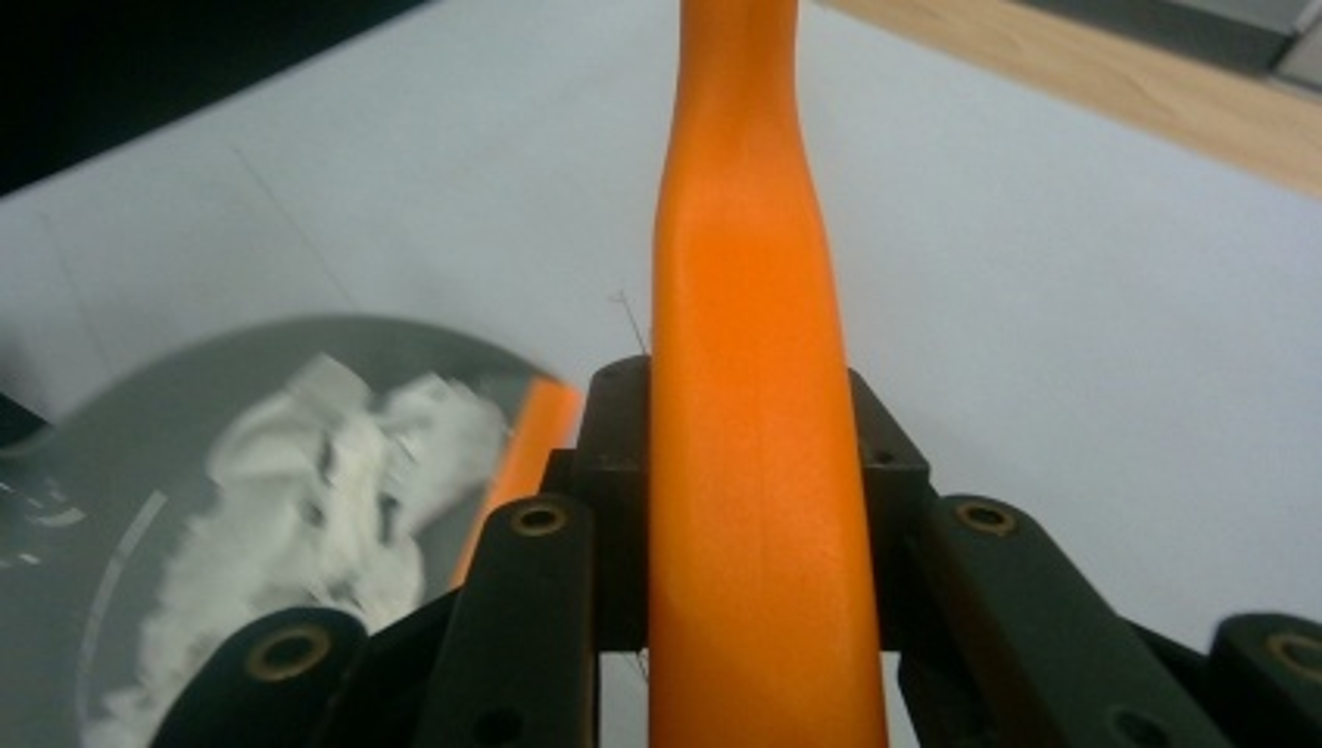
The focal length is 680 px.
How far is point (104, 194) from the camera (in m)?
0.344
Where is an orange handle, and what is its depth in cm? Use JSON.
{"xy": [765, 615], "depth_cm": 6.7}
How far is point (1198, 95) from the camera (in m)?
0.325
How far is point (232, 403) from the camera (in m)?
0.257
